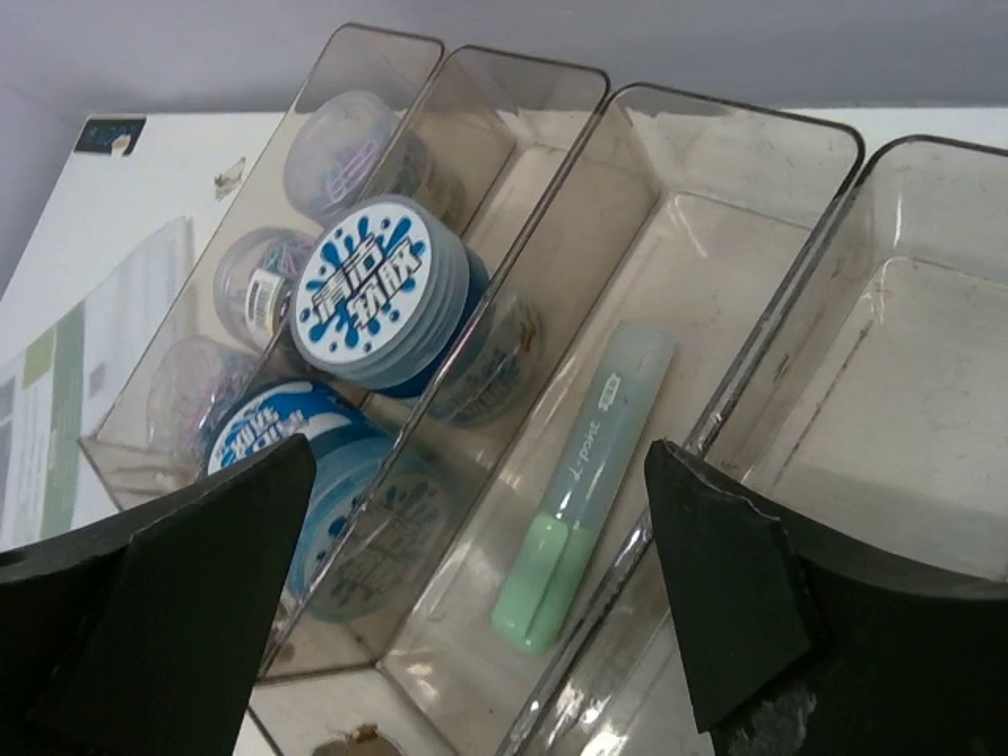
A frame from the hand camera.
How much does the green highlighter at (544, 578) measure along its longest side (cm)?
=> 11.8 cm
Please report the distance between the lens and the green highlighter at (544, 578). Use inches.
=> 8.1 in
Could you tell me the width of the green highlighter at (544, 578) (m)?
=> 0.022 m
